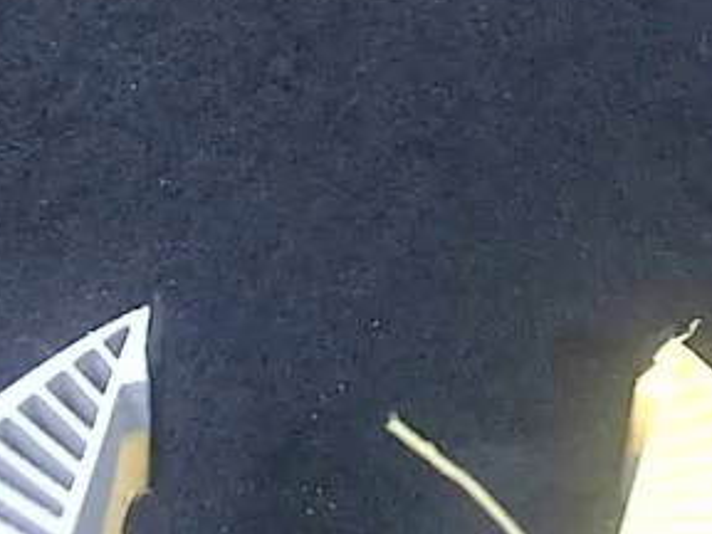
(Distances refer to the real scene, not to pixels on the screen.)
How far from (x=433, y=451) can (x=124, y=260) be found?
0.200 feet

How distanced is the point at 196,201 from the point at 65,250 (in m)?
0.024

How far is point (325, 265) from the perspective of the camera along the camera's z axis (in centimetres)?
19.7

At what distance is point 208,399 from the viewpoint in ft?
0.603

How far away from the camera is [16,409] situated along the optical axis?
0.381 ft

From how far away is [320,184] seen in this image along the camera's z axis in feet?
0.664

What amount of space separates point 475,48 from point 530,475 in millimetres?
83

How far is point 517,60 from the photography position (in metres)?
0.224

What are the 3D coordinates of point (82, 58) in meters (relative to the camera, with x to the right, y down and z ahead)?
(-0.049, -0.037, 0.197)

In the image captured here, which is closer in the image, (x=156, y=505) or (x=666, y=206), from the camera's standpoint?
(x=156, y=505)

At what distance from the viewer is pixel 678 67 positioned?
0.235 metres

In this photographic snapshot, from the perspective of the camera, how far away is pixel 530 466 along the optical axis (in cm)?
19.6

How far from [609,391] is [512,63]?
67 mm

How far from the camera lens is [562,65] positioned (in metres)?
0.227

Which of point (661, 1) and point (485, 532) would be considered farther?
point (661, 1)

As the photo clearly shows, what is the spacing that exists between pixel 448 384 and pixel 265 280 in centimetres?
3.6

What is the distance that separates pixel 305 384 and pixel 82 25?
3.00 inches

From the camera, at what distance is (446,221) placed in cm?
20.7

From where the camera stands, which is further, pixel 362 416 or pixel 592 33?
pixel 592 33

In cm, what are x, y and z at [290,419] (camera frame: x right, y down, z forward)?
(-1.1, 2.5, 18.6)

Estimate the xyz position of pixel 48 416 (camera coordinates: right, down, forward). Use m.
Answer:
(-0.033, 0.016, 0.118)
